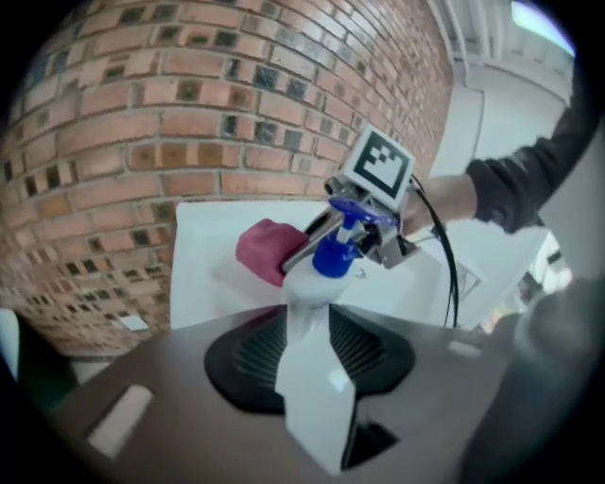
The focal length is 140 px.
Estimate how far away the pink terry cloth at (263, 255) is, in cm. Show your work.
Physical size ~ 7.3 cm
Edges: (253, 273), (282, 223)
Size in the image = sqrt((282 - 253)**2 + (273 - 223)**2) = 58 px
Depth = focal length * physical size / size in the image = 140 * 7.3 / 58 = 17.6 cm
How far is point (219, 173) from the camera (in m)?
0.271
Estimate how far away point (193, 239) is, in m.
0.235
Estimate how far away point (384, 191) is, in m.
0.122
